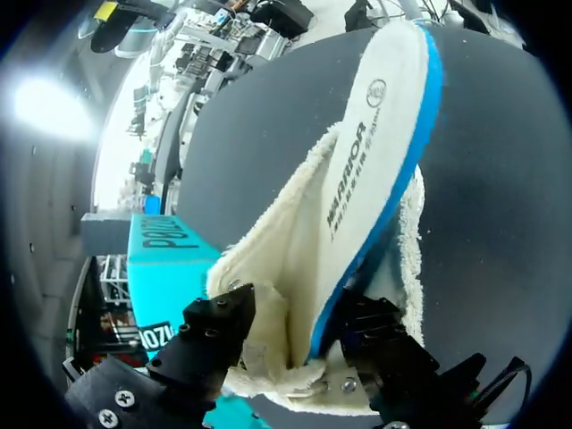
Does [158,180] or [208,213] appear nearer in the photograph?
[208,213]

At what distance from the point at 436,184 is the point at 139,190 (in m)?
5.771

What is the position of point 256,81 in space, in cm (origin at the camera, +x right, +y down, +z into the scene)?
(-6.3, -24.8, 27.0)

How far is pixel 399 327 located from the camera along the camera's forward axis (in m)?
0.064

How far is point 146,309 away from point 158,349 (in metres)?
0.086

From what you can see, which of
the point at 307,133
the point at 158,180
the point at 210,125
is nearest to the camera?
the point at 307,133

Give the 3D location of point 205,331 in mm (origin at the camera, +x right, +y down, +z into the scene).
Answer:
(-37, 48, 65)

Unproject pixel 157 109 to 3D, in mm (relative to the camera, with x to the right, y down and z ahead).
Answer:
(-3229, -2670, 3139)

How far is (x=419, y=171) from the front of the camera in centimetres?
10.5

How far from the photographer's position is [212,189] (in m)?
0.335

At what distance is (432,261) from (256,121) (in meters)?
0.271

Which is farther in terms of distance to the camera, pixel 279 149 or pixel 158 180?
pixel 158 180

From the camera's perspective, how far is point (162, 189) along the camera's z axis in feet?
3.375

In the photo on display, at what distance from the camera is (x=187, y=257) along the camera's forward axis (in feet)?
0.802

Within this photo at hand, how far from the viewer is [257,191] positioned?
0.764 feet

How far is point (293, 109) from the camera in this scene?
0.653ft

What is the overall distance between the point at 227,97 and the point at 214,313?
438 millimetres

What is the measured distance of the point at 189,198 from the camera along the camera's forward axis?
44.5 cm

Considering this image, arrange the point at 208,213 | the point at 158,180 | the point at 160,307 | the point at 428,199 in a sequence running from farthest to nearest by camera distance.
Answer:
the point at 158,180 → the point at 208,213 → the point at 160,307 → the point at 428,199

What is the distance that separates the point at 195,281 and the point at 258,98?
0.300 meters

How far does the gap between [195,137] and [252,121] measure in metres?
0.337

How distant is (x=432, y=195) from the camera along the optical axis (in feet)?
0.337
